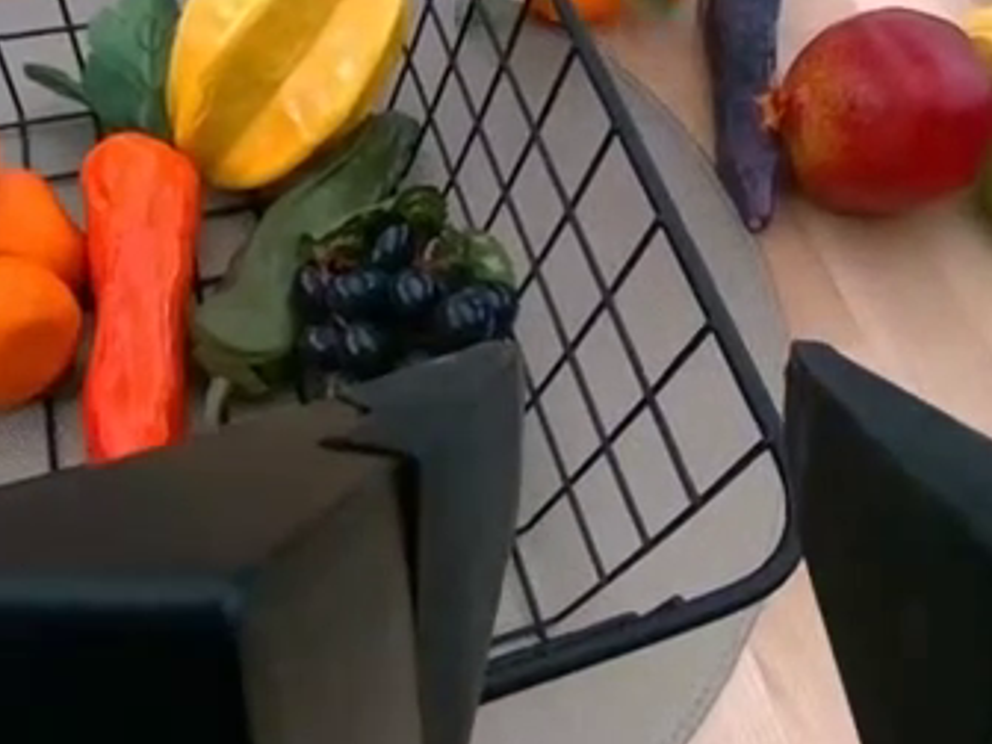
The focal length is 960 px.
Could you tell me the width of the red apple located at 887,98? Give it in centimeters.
8 centimeters
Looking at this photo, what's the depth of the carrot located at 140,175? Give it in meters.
0.30 meters
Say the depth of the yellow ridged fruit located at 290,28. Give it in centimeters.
30 centimeters
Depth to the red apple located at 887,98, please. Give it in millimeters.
343 millimeters
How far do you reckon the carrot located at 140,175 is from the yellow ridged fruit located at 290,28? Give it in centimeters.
7 centimeters
